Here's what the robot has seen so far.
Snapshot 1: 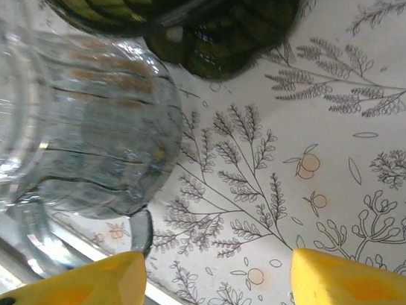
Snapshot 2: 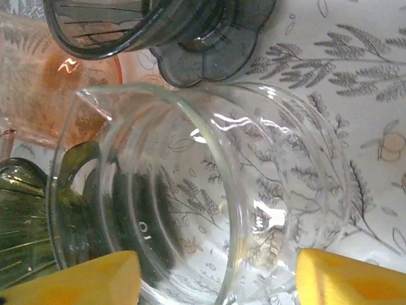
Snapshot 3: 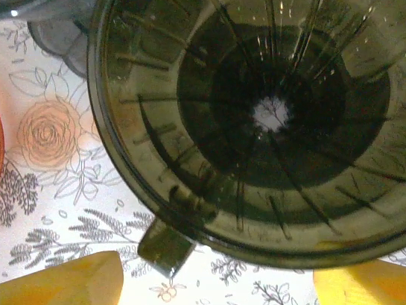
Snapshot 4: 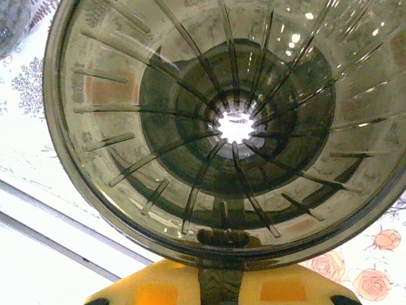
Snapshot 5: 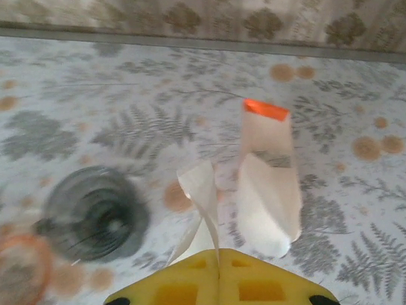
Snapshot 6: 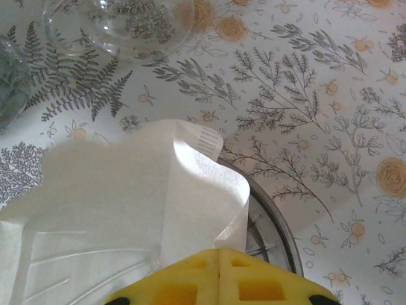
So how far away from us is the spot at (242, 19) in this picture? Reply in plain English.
Judging by eye, the spot at (242, 19) is 30.2 cm from the camera.
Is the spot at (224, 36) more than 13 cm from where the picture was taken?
Yes
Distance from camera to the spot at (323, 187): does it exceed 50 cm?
No
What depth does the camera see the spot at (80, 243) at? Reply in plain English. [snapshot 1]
The distance between the lens and the spot at (80, 243) is 20.7 cm.
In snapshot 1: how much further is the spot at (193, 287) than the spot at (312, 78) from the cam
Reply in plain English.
The distance from the camera to the spot at (193, 287) minus the distance to the spot at (312, 78) comes out to 2.3 cm.
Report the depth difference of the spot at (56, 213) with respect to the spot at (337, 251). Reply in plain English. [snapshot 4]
From the camera, the spot at (56, 213) is more distant than the spot at (337, 251) by 4.9 cm.
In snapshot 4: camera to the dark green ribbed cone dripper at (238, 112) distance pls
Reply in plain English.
The distance from the camera to the dark green ribbed cone dripper at (238, 112) is 18.2 cm.
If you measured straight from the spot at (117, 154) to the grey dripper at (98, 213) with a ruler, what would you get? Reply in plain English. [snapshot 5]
The Euclidean distance from the spot at (117, 154) to the grey dripper at (98, 213) measures 10.7 cm.
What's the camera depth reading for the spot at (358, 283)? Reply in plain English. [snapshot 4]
Seen from the camera, the spot at (358, 283) lies at a depth of 23.4 cm.
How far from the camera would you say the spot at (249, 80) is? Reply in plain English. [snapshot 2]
Relative to the camera, the spot at (249, 80) sits at a depth of 17.3 cm.
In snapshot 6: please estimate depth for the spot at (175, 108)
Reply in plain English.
Looking through the camera, the spot at (175, 108) is about 28.0 cm away.
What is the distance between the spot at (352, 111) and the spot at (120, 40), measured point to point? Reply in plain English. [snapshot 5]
The spot at (352, 111) and the spot at (120, 40) are 42.2 cm apart.
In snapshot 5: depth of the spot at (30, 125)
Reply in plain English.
The spot at (30, 125) is at a depth of 46.9 cm.
